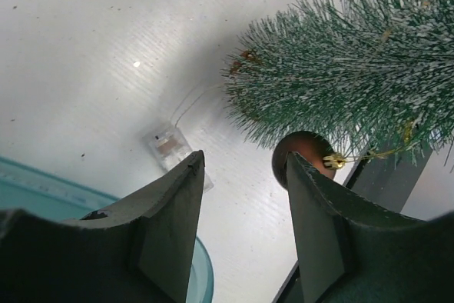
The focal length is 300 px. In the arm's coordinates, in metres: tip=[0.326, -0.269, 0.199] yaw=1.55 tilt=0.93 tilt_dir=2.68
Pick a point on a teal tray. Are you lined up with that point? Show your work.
Teal tray: pixel (54, 198)
Spot straight below the gripper: (158, 128)
Error right in the picture: about -0.094 m
Error up in the picture: about -0.060 m
Picture right, in the arm's axes = (cos(yaw), sin(yaw)) = (cos(1.55), sin(1.55)) = (0.021, 1.000)
Picture up, in the arm's axes = (-sin(yaw), cos(yaw)) = (-1.000, 0.021)
Move = error right * picture right + error up * picture up = -0.094 * (0.021, 1.000) + (-0.060) * (-1.000, 0.021) = (0.058, -0.095) m
Target = tip + move = (0.326, -0.269) + (0.058, -0.095) = (0.384, -0.364) m
Distance to move = sqrt(0.058^2 + (-0.095)^2) = 0.111 m
Lined up (within 0.02 m)? 0.111 >= 0.02, so no
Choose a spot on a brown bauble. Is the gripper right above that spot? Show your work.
Brown bauble: pixel (309, 144)
Spot straight below the gripper: (158, 128)
Error right in the picture: about 0.068 m
Error up in the picture: about -0.003 m
Picture right, in the arm's axes = (cos(yaw), sin(yaw)) = (cos(1.55), sin(1.55)) = (0.021, 1.000)
Picture up, in the arm's axes = (-sin(yaw), cos(yaw)) = (-1.000, 0.021)
Move = error right * picture right + error up * picture up = 0.068 * (0.021, 1.000) + (-0.003) * (-1.000, 0.021) = (0.004, 0.068) m
Target = tip + move = (0.326, -0.269) + (0.004, 0.068) = (0.330, -0.201) m
Distance to move = sqrt(0.004^2 + 0.068^2) = 0.068 m
Lined up (within 0.02 m)? 0.068 >= 0.02, so no
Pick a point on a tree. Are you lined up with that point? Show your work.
Tree: pixel (385, 64)
Spot straight below the gripper: (158, 128)
Error right in the picture: about 0.074 m
Error up in the picture: about 0.048 m
Picture right, in the arm's axes = (cos(yaw), sin(yaw)) = (cos(1.55), sin(1.55)) = (0.021, 1.000)
Picture up, in the arm's axes = (-sin(yaw), cos(yaw)) = (-1.000, 0.021)
Move = error right * picture right + error up * picture up = 0.074 * (0.021, 1.000) + 0.048 * (-1.000, 0.021) = (-0.046, 0.075) m
Target = tip + move = (0.326, -0.269) + (-0.046, 0.075) = (0.280, -0.194) m
Distance to move = sqrt((-0.046)^2 + 0.075^2) = 0.088 m
Lined up (within 0.02 m)? 0.088 >= 0.02, so no
